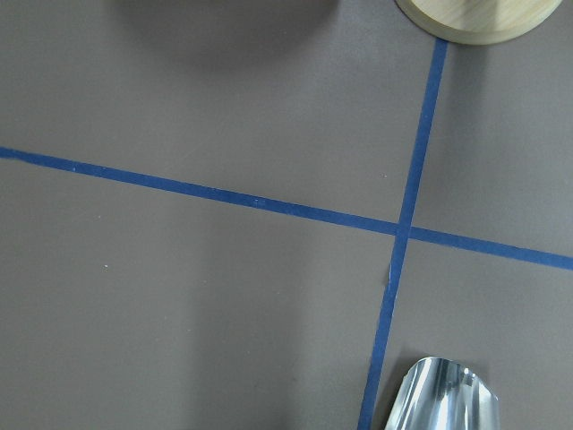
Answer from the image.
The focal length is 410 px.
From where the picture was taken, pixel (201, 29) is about 35.5 cm away.
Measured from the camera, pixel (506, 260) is 33.1 cm away.
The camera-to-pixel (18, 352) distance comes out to 36.7 cm.
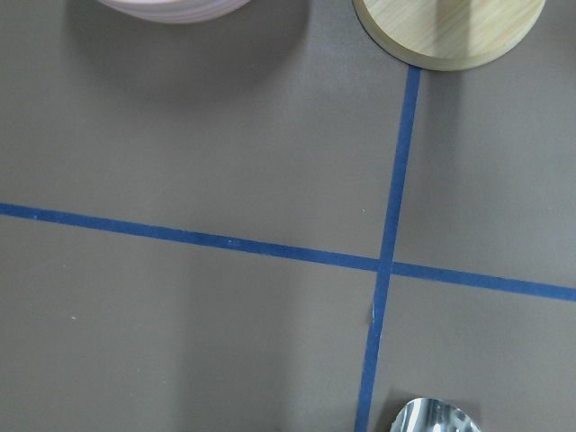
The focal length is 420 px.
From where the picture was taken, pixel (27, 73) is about 34.9 cm away.
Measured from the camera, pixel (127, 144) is 34.1 cm away.
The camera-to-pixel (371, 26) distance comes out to 32.2 cm.
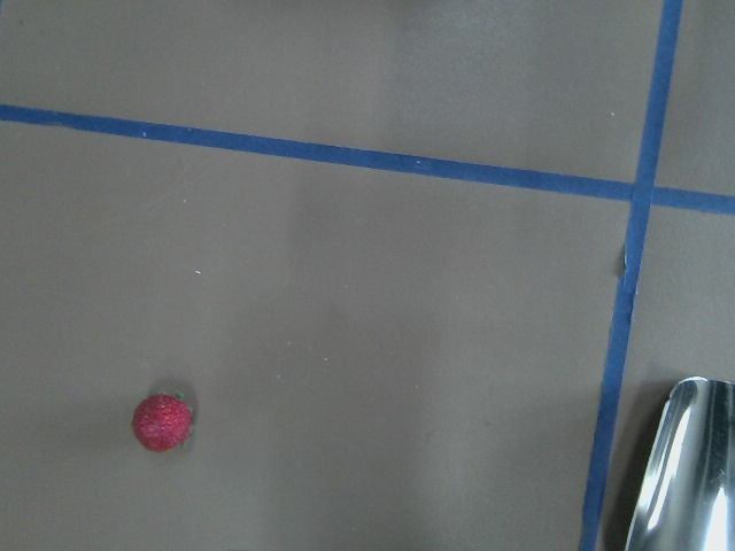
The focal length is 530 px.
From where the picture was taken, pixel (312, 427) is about 30.7 cm away.
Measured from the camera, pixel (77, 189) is 32.2 cm away.
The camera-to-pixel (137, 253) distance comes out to 31.8 cm.
